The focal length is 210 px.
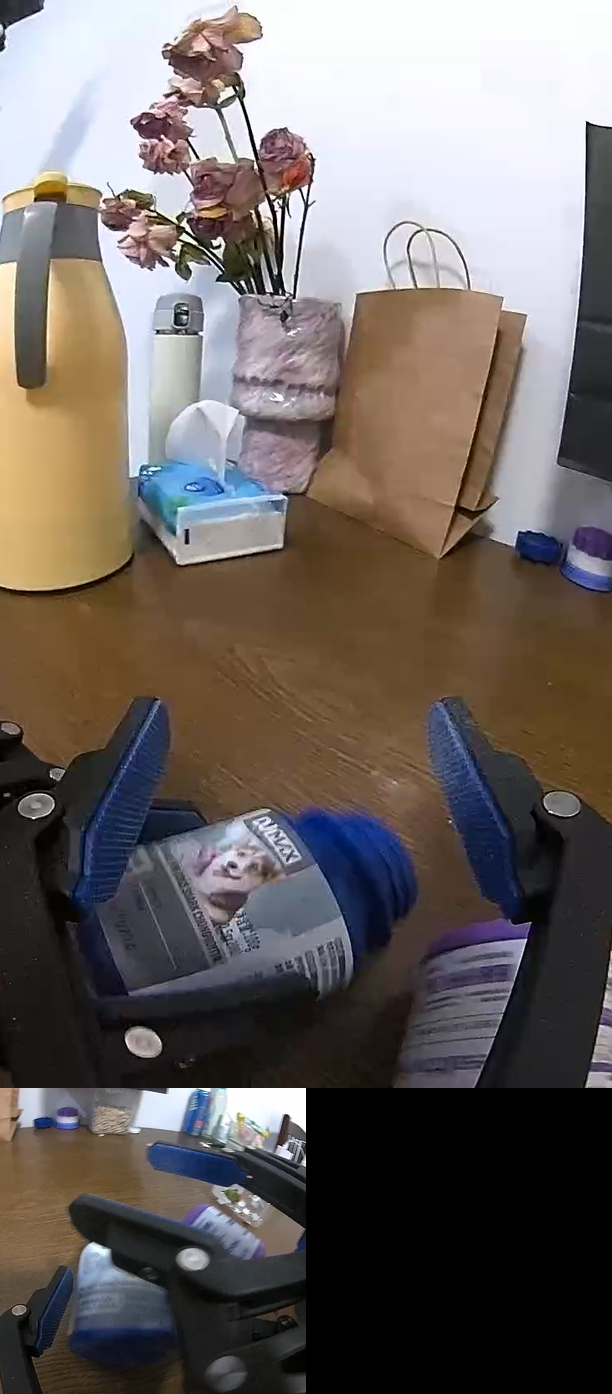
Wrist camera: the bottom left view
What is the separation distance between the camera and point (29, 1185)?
230 millimetres

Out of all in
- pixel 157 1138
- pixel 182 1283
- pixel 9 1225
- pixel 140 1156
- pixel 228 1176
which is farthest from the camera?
pixel 157 1138

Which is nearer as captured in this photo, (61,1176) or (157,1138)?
(61,1176)

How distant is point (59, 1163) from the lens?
290 mm

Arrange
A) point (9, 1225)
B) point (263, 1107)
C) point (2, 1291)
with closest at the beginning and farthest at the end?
point (2, 1291) < point (9, 1225) < point (263, 1107)

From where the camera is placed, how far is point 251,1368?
28 mm

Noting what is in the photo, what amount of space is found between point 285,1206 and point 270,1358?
8.9cm

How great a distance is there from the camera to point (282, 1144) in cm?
74.1

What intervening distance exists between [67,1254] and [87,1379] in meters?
0.11

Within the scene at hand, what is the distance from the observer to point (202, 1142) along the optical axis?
0.58m

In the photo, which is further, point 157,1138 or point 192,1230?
point 157,1138

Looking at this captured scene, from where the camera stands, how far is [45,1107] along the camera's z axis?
0.38 m

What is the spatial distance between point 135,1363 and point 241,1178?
134 mm

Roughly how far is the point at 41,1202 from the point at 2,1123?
10.26 inches

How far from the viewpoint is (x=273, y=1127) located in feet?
2.60

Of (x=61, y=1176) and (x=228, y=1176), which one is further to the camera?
(x=61, y=1176)

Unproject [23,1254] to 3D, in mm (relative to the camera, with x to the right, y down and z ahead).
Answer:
(-115, 15, 160)

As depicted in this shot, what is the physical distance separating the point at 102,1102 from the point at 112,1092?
0.109 feet

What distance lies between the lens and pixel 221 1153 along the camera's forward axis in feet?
0.35

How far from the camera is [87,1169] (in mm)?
291

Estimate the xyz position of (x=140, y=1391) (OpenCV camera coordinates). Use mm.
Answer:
(-4, 103, 112)

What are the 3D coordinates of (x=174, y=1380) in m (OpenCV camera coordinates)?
(0.019, 0.101, 0.123)

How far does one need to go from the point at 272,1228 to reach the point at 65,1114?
0.50m
